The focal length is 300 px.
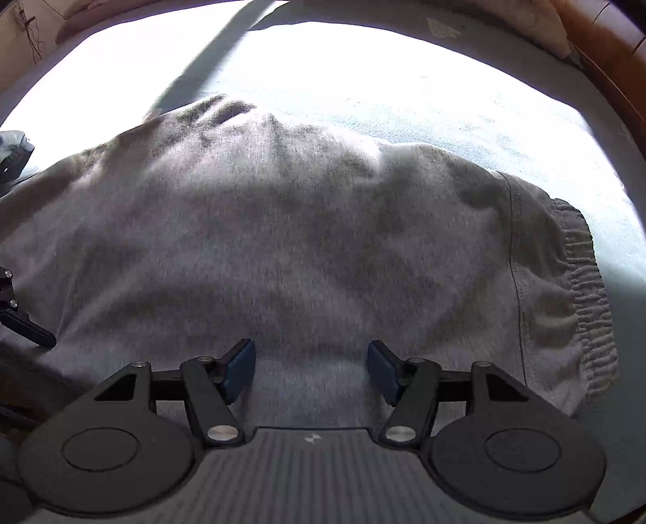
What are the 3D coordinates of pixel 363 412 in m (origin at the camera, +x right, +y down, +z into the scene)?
(0.027, 0.072, 0.147)

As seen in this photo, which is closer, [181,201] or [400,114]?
[181,201]

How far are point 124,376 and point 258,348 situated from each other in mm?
92

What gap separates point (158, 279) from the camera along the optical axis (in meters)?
0.181

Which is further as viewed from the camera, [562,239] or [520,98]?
[520,98]

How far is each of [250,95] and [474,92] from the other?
27.5 centimetres

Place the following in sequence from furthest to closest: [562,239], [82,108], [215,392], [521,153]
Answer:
[82,108] > [521,153] > [562,239] > [215,392]

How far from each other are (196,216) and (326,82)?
21.4cm

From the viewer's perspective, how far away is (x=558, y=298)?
0.502ft

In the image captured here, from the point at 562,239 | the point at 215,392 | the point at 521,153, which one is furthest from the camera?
the point at 521,153

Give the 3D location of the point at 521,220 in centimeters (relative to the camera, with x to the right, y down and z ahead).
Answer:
(14.3, -3.8, 16.7)

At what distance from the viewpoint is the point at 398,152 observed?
206 millimetres

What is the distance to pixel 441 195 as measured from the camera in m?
0.187

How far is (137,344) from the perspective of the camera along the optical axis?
16.6cm

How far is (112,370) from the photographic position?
0.524ft

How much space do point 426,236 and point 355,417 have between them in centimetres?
11.7

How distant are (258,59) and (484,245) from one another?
35.1 centimetres

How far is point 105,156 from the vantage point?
0.232 m

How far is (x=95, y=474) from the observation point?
0.035m

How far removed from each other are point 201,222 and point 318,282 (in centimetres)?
9.3

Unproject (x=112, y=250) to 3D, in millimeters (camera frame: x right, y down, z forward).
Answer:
(-152, -20, 193)

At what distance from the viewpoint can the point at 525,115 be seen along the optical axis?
0.916 feet

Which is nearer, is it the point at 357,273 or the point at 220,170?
the point at 357,273
